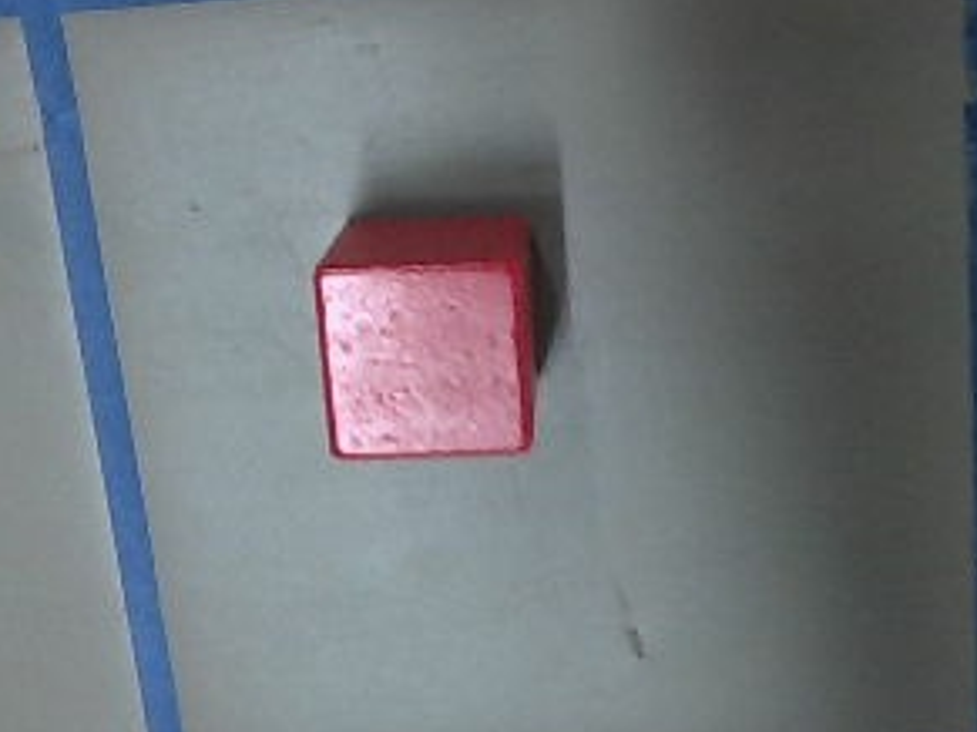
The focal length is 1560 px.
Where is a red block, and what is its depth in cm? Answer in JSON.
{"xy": [424, 297], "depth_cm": 36.6}
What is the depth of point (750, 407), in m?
0.427
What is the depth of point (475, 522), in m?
0.436
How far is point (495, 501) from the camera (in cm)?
43.4
